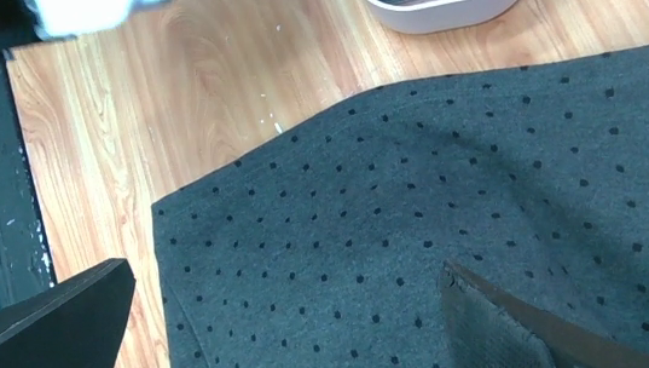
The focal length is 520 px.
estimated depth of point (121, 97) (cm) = 39.5
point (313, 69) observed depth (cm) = 34.6
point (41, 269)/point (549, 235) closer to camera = point (549, 235)
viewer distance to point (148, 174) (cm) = 37.6
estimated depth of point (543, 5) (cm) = 30.5
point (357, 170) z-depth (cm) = 31.7
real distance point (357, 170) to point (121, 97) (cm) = 20.1
